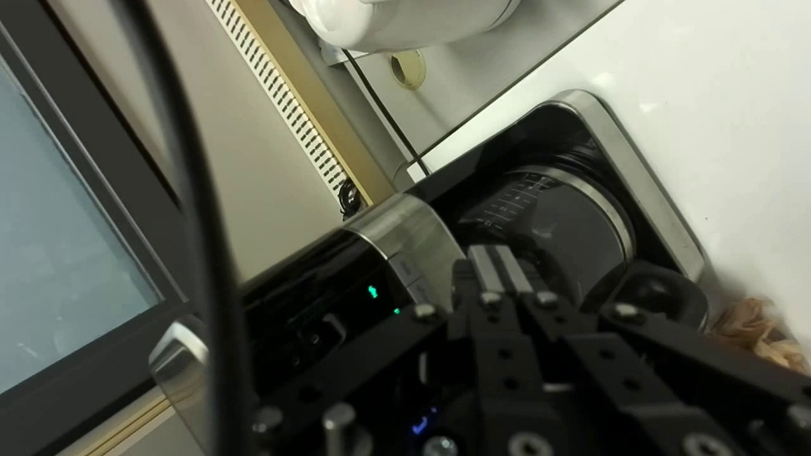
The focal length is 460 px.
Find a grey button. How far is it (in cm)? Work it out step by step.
Location: (401, 263)
Endpoints: (395, 254), (413, 281)
Span in pixels = sqrt((413 - 395)**2 + (281 - 254)**2) = 32 px
Physical span ~ 1.6 cm
Distance from the camera = focal length * physical span / span in pixels = 460 * 1.6 / 32 = 23.0 cm
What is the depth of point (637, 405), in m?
0.081
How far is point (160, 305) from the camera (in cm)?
54.0
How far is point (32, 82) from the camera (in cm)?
55.4
